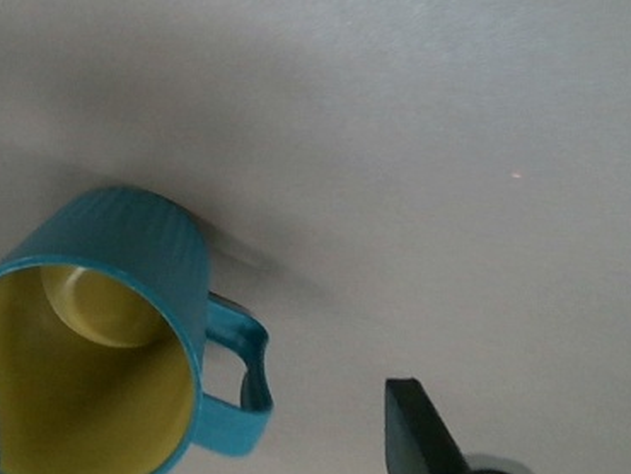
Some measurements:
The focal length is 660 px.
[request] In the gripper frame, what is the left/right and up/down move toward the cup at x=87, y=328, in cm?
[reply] left by 5.2 centimetres / down by 3.0 centimetres
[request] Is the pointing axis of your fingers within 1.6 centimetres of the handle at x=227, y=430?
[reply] no
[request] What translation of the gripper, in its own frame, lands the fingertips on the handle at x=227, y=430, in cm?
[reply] right by 0.9 centimetres / down by 3.5 centimetres / forward by 4.4 centimetres
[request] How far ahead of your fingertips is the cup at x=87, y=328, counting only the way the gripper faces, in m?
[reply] 0.119 metres
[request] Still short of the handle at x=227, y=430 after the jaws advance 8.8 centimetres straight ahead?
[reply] no
